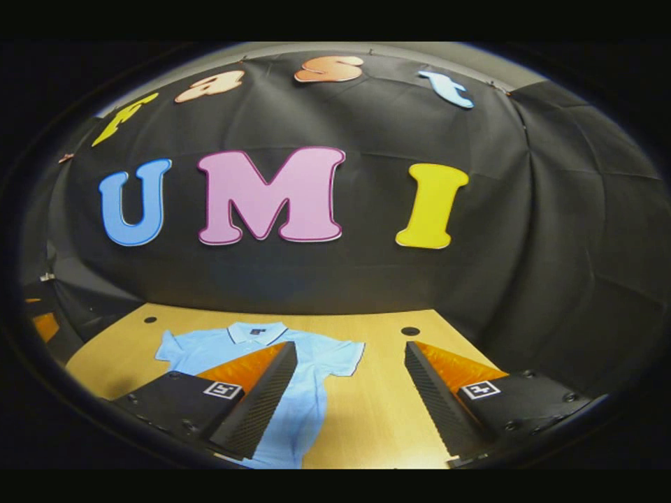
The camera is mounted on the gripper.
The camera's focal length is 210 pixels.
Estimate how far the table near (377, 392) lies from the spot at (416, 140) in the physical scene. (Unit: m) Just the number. 0.682
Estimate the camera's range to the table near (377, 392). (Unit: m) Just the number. 0.333
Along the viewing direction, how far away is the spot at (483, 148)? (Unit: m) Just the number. 0.444
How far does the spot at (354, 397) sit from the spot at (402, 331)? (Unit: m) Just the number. 0.308
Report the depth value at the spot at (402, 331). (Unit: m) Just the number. 0.574
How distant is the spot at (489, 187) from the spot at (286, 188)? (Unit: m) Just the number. 0.597
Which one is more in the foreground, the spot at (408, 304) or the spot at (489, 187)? spot at (489, 187)
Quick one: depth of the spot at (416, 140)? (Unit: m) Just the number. 0.445
